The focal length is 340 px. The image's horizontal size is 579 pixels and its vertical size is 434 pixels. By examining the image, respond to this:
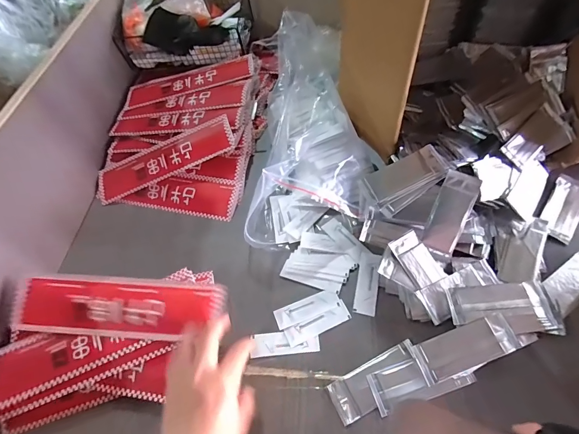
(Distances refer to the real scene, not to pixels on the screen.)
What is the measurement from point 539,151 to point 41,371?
76.8 cm

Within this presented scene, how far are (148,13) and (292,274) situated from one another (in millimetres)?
629

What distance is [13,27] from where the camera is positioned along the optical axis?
0.784 metres

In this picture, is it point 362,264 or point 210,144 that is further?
point 210,144

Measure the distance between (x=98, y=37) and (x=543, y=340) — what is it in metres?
0.889

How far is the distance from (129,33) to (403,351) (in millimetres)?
770

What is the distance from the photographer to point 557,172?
545mm

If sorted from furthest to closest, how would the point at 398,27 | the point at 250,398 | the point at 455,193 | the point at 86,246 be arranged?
the point at 86,246 > the point at 455,193 > the point at 398,27 > the point at 250,398

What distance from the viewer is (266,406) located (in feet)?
1.373

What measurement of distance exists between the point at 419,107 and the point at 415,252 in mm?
293

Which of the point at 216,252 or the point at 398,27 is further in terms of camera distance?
the point at 216,252

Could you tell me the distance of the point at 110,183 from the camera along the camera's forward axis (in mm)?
638

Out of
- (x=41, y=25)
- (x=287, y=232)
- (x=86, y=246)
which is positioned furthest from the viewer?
(x=41, y=25)

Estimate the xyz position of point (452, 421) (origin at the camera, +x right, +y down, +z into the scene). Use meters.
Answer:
(0.188, 0.236, 0.388)

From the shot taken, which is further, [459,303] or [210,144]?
[210,144]

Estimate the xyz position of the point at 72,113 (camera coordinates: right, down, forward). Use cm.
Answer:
(-38.4, -18.3, 59.6)

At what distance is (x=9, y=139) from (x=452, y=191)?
63.4cm

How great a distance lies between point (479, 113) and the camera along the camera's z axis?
1.745 ft

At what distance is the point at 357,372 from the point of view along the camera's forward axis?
0.425 metres

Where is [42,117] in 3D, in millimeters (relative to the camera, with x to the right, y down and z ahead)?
(-394, -159, 538)

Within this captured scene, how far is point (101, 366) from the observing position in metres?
0.430

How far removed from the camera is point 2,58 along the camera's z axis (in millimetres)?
745

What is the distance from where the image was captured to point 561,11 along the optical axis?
558 millimetres
